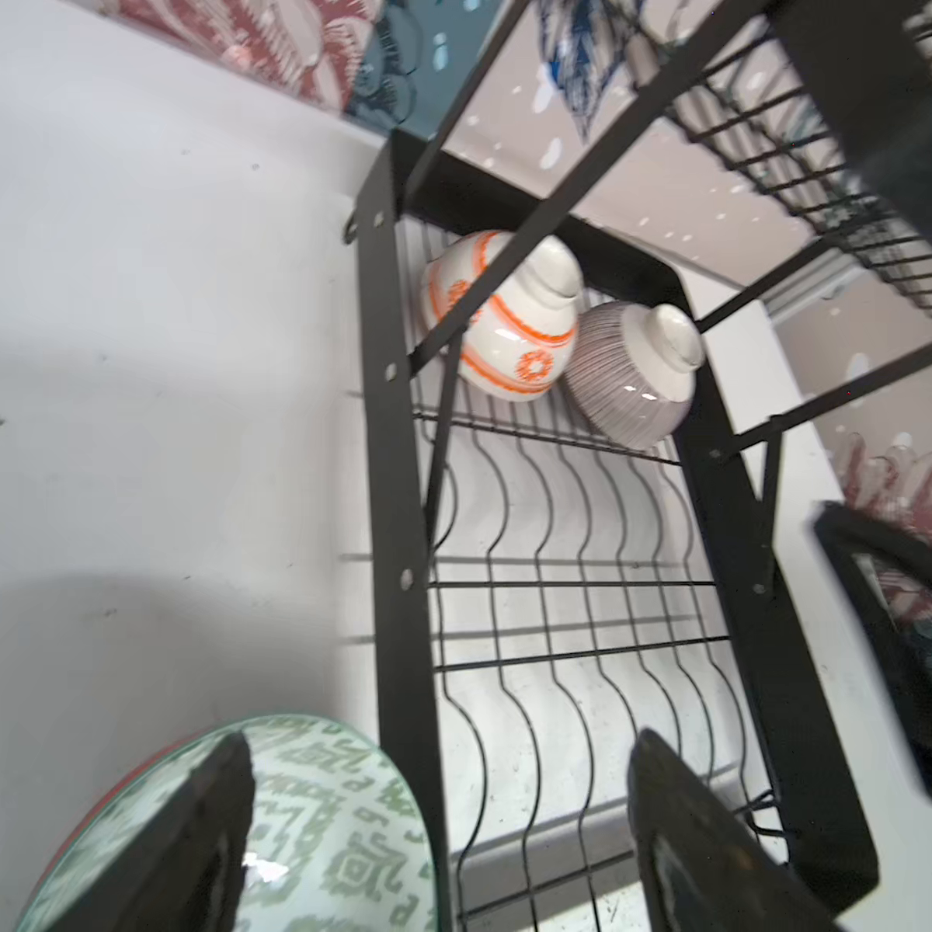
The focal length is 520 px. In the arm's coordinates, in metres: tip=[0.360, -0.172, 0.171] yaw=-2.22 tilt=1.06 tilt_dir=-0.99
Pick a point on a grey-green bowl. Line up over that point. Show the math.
Grey-green bowl: pixel (334, 822)
Where the gripper would land: (277, 761)
Error right in the image: about 0.031 m
Error up in the image: about -0.018 m
Image right, in the arm's axes = (cos(yaw), sin(yaw)) = (cos(-2.22), sin(-2.22)) = (-0.605, -0.797)
Image up, in the arm's axes = (-sin(yaw), cos(yaw)) = (0.797, -0.605)
Move = error right * image right + error up * image up = 0.031 * (-0.605, -0.797) + (-0.018) * (0.797, -0.605) = (-0.033, -0.014) m
Target = tip + move = (0.360, -0.172) + (-0.033, -0.014) = (0.327, -0.186) m
Distance to move = sqrt((-0.033)^2 + (-0.014)^2) = 0.036 m
Lined up before moving (within 0.02 m)? 0.036 >= 0.02, so no
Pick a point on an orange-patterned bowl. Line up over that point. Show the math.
Orange-patterned bowl: pixel (516, 348)
Where the gripper would land: (277, 761)
Error right in the image: about 0.113 m
Error up in the image: about 0.200 m
Image right, in the arm's axes = (cos(yaw), sin(yaw)) = (cos(-2.22), sin(-2.22)) = (-0.605, -0.797)
Image up, in the arm's axes = (-sin(yaw), cos(yaw)) = (0.797, -0.605)
Move = error right * image right + error up * image up = 0.113 * (-0.605, -0.797) + 0.200 * (0.797, -0.605) = (0.091, -0.211) m
Target = tip + move = (0.360, -0.172) + (0.091, -0.211) = (0.451, -0.383) m
Distance to move = sqrt(0.091^2 + (-0.211)^2) = 0.230 m
Lined up before moving (within 0.02 m)? 0.230 >= 0.02, so no
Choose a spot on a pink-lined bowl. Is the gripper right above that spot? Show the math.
Pink-lined bowl: pixel (632, 389)
Where the gripper would land: (277, 761)
Error right in the image: about 0.213 m
Error up in the image: about 0.208 m
Image right, in the arm's axes = (cos(yaw), sin(yaw)) = (cos(-2.22), sin(-2.22)) = (-0.605, -0.797)
Image up, in the arm's axes = (-sin(yaw), cos(yaw)) = (0.797, -0.605)
Move = error right * image right + error up * image up = 0.213 * (-0.605, -0.797) + 0.208 * (0.797, -0.605) = (0.037, -0.296) m
Target = tip + move = (0.360, -0.172) + (0.037, -0.296) = (0.397, -0.468) m
Distance to move = sqrt(0.037^2 + (-0.296)^2) = 0.298 m
Lined up (within 0.02 m)? 0.298 >= 0.02, so no
